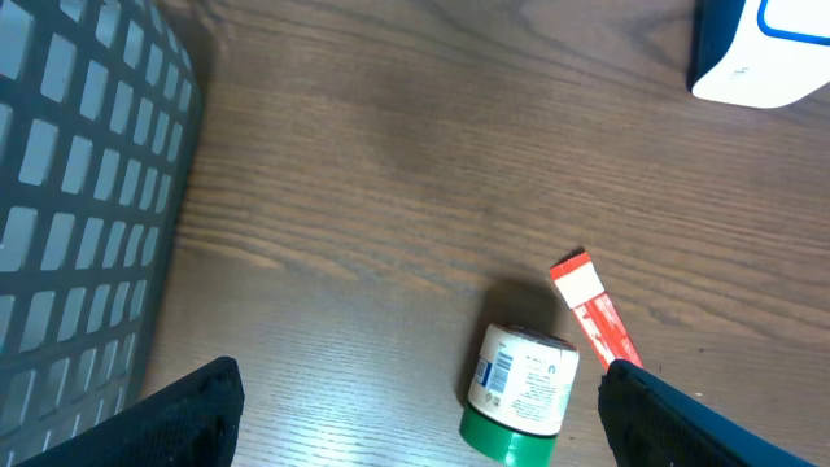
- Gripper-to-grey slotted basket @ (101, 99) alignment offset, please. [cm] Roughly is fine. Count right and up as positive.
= -15, 4
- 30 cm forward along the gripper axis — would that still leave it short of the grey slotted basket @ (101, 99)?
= no
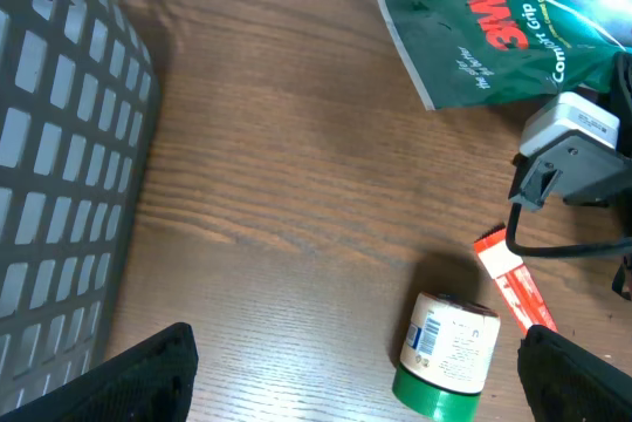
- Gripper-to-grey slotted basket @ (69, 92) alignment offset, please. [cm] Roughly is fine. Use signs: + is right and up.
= -15, 4
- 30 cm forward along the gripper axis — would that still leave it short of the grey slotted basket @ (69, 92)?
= no
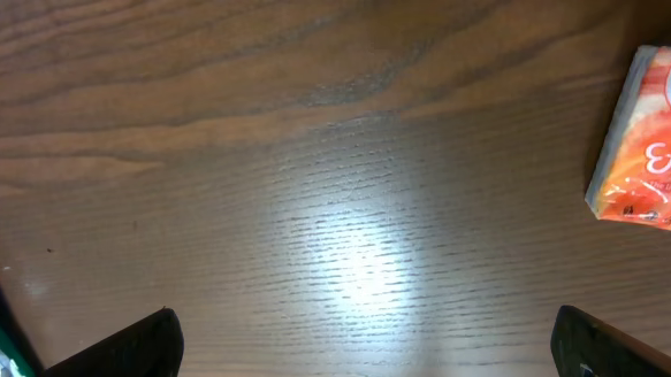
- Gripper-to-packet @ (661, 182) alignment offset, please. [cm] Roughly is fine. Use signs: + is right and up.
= 12, 2
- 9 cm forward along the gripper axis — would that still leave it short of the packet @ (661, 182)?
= no
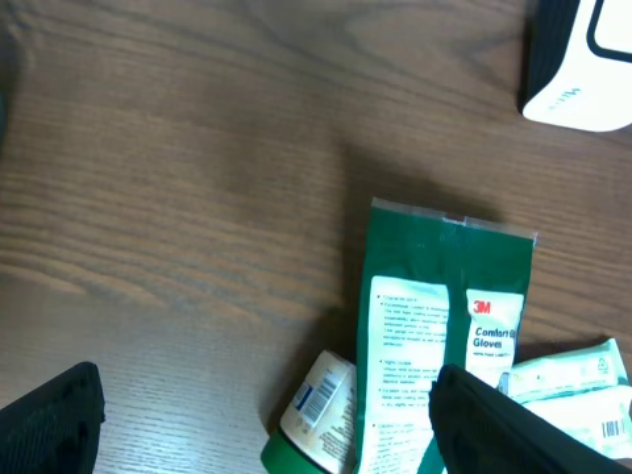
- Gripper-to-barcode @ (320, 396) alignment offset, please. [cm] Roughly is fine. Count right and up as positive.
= 4, -13
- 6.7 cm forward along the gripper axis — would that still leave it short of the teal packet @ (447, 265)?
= yes
